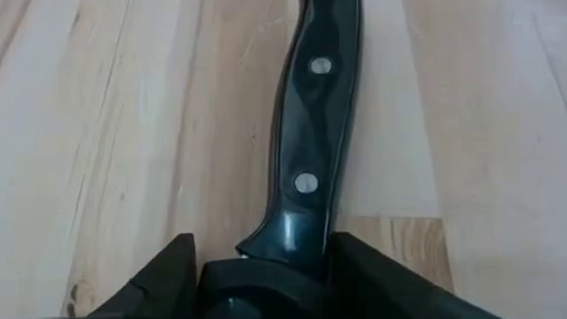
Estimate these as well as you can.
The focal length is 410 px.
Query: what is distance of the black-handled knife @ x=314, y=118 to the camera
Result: 10 cm
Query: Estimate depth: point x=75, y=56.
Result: 12 cm
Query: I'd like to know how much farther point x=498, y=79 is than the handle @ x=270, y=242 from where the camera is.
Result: 2 cm
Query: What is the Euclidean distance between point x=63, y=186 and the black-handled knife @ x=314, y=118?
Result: 6 cm
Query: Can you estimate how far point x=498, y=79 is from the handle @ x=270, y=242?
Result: 7 cm
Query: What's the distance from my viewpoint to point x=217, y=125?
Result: 11 cm
